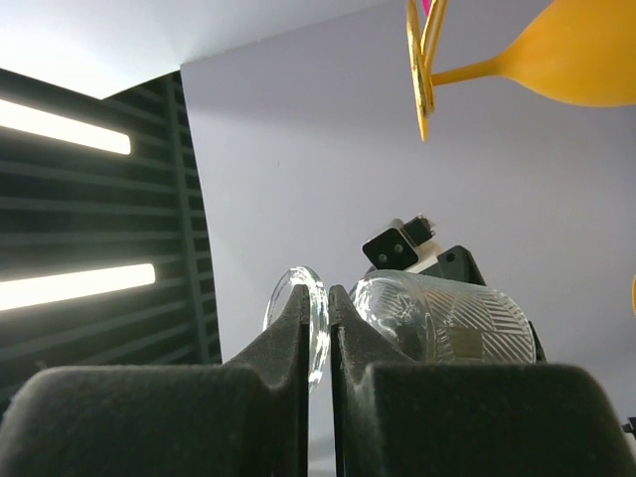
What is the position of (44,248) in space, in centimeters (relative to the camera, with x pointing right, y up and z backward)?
(-133.7, -2.5, -183.7)

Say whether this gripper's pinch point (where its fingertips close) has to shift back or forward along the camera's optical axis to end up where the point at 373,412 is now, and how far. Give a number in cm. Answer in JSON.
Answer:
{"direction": "back", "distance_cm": 11.4}

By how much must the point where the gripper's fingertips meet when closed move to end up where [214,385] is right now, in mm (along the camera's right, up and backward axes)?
(-8, 4, 116)

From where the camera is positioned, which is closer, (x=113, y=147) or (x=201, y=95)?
(x=201, y=95)

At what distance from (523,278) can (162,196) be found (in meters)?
2.269

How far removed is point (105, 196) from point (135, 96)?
0.687m

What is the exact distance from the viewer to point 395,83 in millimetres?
810

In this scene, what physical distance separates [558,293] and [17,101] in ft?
7.529

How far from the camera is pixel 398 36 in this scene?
79.9 cm

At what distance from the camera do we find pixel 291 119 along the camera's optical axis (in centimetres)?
88.7

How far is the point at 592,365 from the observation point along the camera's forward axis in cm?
73.7

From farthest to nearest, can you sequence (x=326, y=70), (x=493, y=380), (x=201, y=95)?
(x=201, y=95) > (x=326, y=70) > (x=493, y=380)

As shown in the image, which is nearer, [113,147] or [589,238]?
[589,238]

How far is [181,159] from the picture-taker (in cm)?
264.3

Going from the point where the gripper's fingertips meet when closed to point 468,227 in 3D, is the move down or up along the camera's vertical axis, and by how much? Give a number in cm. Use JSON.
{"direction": "up", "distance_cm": 4.9}

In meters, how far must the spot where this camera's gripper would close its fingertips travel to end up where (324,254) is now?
0.735

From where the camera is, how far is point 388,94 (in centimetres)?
81.6

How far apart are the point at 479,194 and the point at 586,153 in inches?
7.85

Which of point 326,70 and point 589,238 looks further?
point 326,70

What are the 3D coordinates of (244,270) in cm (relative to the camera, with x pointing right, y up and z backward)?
(-19.4, -6.6, -95.1)

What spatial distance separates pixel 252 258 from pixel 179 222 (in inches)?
72.14

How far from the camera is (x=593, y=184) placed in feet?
2.342

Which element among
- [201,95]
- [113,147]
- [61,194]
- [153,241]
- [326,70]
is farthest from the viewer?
[153,241]

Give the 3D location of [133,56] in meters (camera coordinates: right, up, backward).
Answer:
(-0.444, 0.436, -0.896)

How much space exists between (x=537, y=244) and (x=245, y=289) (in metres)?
0.647

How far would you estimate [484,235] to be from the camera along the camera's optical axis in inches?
30.66

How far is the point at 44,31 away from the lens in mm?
755
